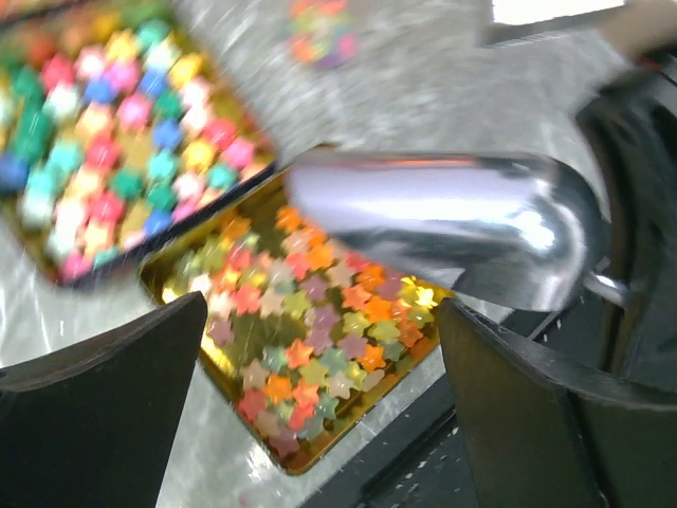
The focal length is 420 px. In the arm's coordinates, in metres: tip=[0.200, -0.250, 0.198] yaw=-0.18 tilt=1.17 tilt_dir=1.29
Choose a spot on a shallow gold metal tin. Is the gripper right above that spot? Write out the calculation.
Shallow gold metal tin: pixel (255, 332)
Spot straight below the gripper: (275, 341)
Error right in the image ≈ -0.015 m
Error up in the image ≈ 0.006 m
Image right, in the arm's axes = (cos(yaw), sin(yaw)) = (cos(-0.18), sin(-0.18)) = (0.984, -0.179)
Image up, in the arm's axes = (-sin(yaw), cos(yaw)) = (0.179, 0.984)
Move = error right × image right + error up × image up = -0.015 × (0.984, -0.179) + 0.006 × (0.179, 0.984) = (-0.014, 0.009) m
Target = tip + move = (0.200, -0.250) + (-0.014, 0.009) = (0.186, -0.241) m
Length of the move = √((-0.014)² + 0.009²) = 0.017 m
Lined up (within 0.02 m)? 0.017 < 0.02, so yes
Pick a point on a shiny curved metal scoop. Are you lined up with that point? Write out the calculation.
Shiny curved metal scoop: pixel (506, 232)
Spot straight below the gripper: (275, 341)
Error right in the image ≈ 0.052 m
Error up in the image ≈ 0.020 m
Image right, in the arm's axes = (cos(yaw), sin(yaw)) = (cos(-0.18), sin(-0.18)) = (0.984, -0.179)
Image up, in the arm's axes = (-sin(yaw), cos(yaw)) = (0.179, 0.984)
Move = error right × image right + error up × image up = 0.052 × (0.984, -0.179) + 0.020 × (0.179, 0.984) = (0.055, 0.010) m
Target = tip + move = (0.200, -0.250) + (0.055, 0.010) = (0.255, -0.240) m
Length of the move = √(0.055² + 0.010²) = 0.056 m
Lined up (within 0.02 m)? 0.056 ≥ 0.02, so no
